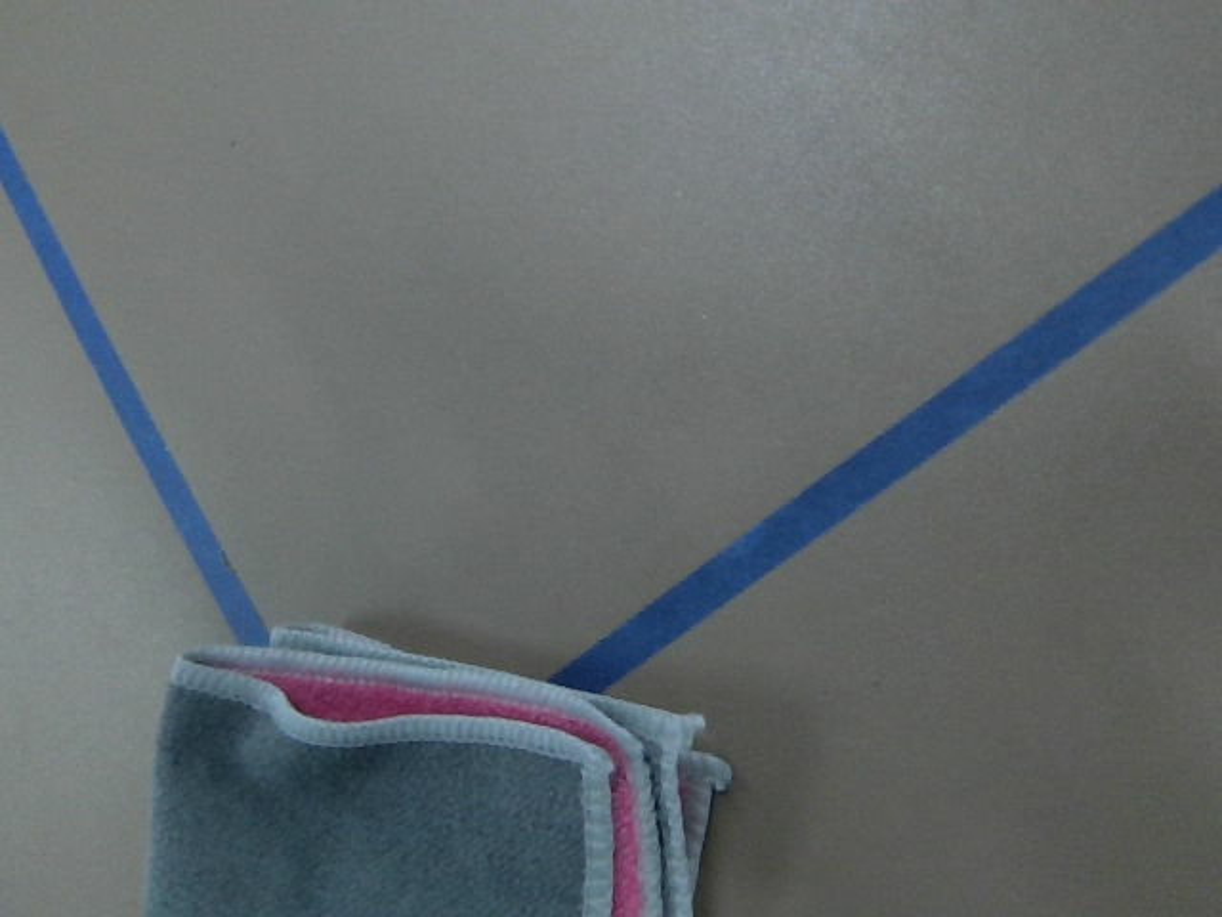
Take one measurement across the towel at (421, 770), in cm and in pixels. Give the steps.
True size ≈ 13.2 cm
Endpoints: (157, 770), (728, 770)
Apparent size = 728 − 157 = 571 px
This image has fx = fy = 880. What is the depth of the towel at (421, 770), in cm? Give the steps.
Depth = focal length × true size / apparent size = 880 × 13.2 / 571 = 20.3 cm
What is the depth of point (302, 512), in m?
0.24
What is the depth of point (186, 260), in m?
0.26
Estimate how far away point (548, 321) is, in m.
0.22
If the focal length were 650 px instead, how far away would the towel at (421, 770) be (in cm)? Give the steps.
Depth = focal length × true size / apparent size = 650 × 13.2 / 571 = 15.0 cm
